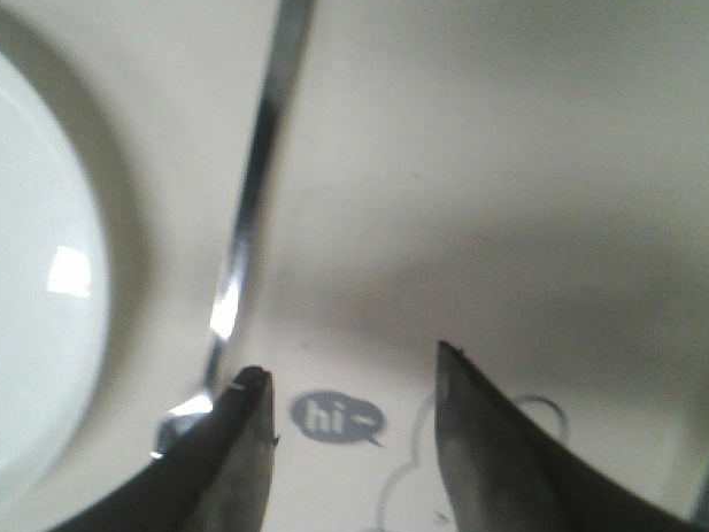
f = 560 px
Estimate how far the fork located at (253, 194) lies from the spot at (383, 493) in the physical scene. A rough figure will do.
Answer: Approximately 11cm.
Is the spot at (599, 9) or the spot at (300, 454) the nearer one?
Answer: The spot at (599, 9).
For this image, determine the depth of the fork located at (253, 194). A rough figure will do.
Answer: Approximately 17cm.
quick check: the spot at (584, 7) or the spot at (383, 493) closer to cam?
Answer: The spot at (584, 7).
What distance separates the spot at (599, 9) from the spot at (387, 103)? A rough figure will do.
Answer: Approximately 7cm.
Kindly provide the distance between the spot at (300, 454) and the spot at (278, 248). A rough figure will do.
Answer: Approximately 7cm.
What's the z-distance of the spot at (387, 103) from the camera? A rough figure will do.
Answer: Approximately 17cm.
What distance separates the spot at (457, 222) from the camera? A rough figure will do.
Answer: Approximately 18cm.
